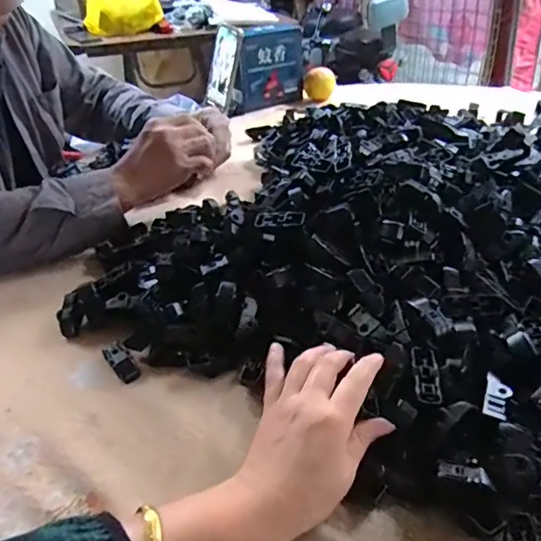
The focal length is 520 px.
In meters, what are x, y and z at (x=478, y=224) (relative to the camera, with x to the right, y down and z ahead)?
(0.197, -0.044, 0.496)

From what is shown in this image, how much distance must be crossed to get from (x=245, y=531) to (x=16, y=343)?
0.310 metres

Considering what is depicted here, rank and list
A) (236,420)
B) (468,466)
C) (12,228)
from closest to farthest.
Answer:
(468,466) → (236,420) → (12,228)

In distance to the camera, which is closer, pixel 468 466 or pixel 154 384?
pixel 468 466

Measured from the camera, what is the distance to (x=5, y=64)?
801mm

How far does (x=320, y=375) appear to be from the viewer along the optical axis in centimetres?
36.4

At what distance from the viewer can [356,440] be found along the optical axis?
345mm

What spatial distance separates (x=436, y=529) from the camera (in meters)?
0.343

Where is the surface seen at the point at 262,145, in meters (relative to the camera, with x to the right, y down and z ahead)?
(-0.013, -0.201, 0.842)

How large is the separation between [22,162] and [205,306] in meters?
0.552

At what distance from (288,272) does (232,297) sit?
0.055 meters

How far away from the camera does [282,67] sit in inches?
41.44

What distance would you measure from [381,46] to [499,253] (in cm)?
224.3

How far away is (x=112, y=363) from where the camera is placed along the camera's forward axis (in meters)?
0.467

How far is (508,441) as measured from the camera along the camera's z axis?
0.348 metres

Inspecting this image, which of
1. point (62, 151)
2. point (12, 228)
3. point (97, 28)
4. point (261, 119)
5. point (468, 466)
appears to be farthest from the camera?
point (97, 28)

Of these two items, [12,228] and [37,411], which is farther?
[12,228]

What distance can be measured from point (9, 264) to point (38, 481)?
295 mm

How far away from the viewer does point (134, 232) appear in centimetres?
64.2

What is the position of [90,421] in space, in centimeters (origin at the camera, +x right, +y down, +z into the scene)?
(-14.7, 12.4, 42.9)

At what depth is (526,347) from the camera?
1.296 feet

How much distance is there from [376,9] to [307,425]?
7.830 ft
